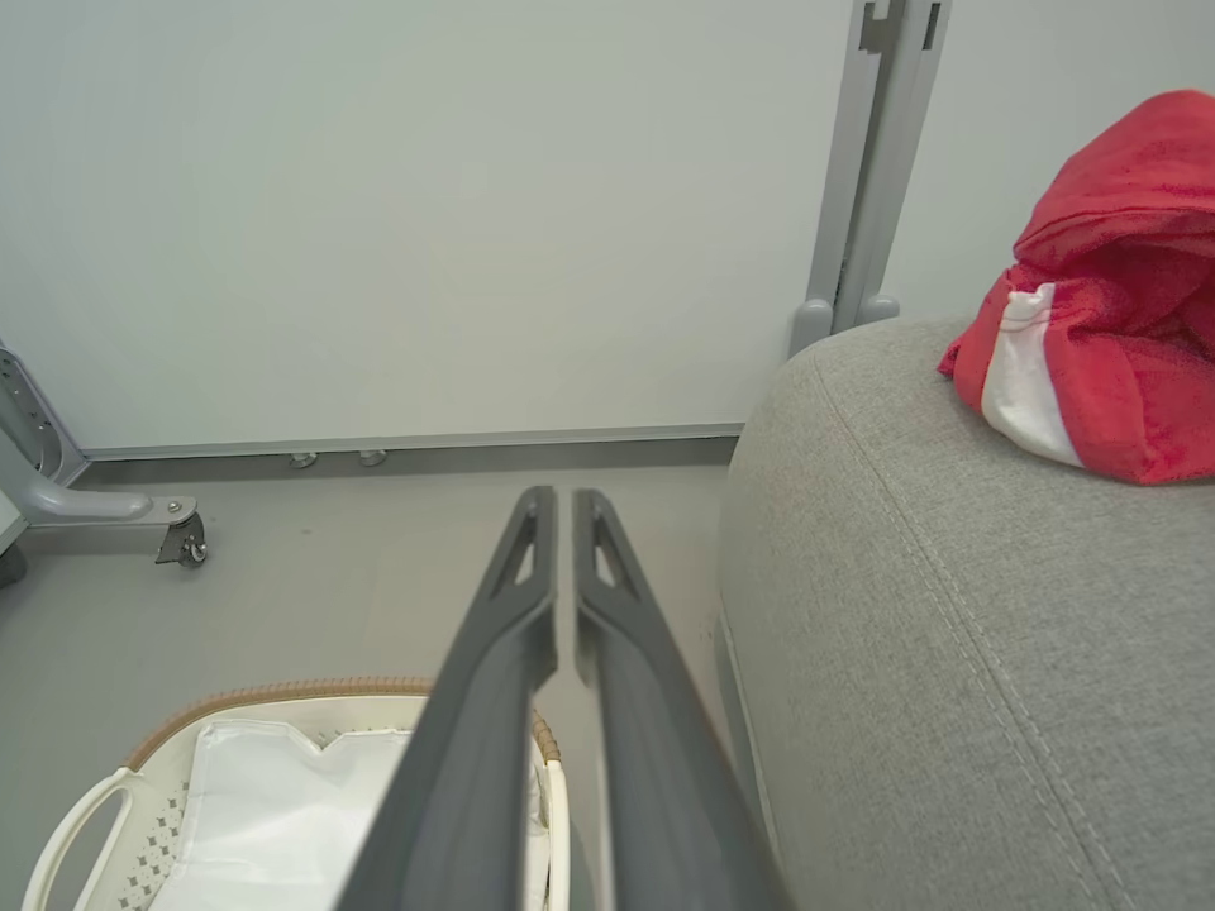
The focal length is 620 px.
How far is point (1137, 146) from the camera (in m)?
0.242
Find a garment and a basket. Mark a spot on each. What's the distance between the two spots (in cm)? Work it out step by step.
Garment: at (1147, 358), depth ≈ 24.8 cm
Basket: at (366, 704), depth ≈ 46.1 cm
Gap in the image plane ≈ 43.9 cm
Depth gap = 46.1 - 24.8 = 21.3 cm
Straight-line distance = √(gap in the image plane² + depth gap²) = √(43.9² + 21.3²) = 48.8 cm
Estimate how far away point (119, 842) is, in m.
0.402
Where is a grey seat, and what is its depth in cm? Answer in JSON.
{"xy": [1046, 640], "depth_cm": 21.9}
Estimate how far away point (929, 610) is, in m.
0.255
